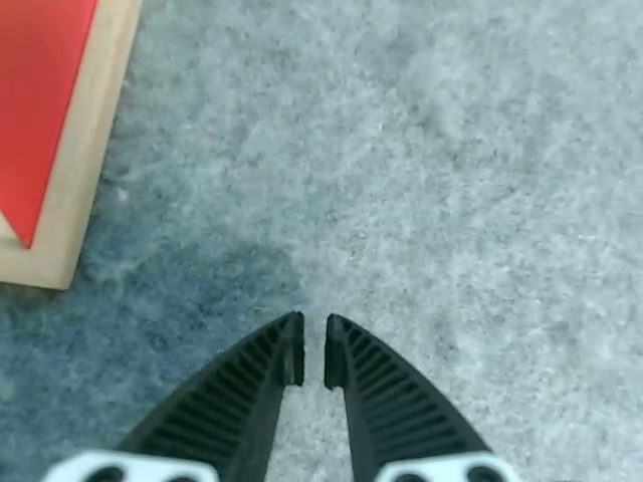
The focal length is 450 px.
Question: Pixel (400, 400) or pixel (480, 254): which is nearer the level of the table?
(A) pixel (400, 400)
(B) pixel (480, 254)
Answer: B

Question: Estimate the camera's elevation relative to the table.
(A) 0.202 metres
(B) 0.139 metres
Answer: B

